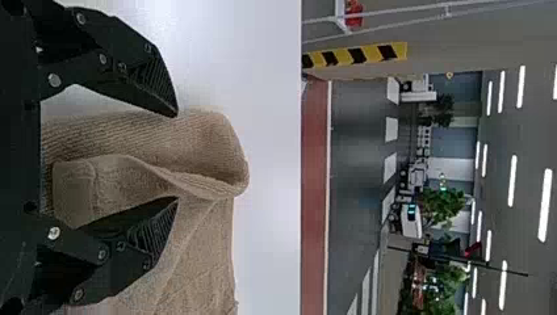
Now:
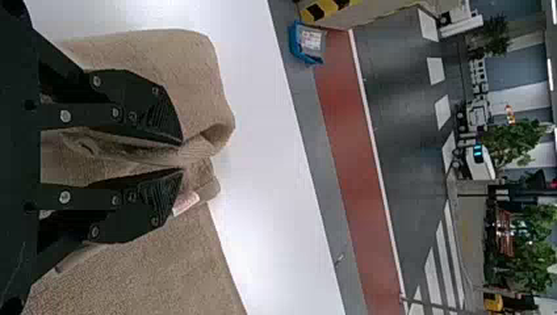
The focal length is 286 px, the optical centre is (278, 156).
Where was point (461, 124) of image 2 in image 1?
[402, 180]
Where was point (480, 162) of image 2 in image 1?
[411, 219]
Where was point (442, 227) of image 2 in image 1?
[369, 274]
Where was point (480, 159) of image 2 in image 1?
[412, 217]
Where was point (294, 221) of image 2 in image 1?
out of view
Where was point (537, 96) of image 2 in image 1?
[466, 170]
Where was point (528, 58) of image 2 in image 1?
[465, 136]
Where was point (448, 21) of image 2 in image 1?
[409, 89]
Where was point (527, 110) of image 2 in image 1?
[456, 181]
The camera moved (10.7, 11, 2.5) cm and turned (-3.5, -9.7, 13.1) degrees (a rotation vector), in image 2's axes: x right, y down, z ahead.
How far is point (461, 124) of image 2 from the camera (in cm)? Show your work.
Match in image 1: (402, 180)
Lens distortion: small
Corrected for the turn = (402, 180) rotated by (3.5, 9.7, -13.1) degrees = (465, 127)
Shift in x = 465 - 461 = 4 px, too small to triangulate
Depth by eye ≈ 811.3 cm
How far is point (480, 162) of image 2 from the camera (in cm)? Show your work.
Match in image 1: (411, 219)
Lens distortion: small
Corrected for the turn = (411, 219) rotated by (3.5, 9.7, -13.1) degrees = (484, 166)
Shift in x = 484 - 480 = 4 px, too small to triangulate
Depth by eye ≈ 605.1 cm
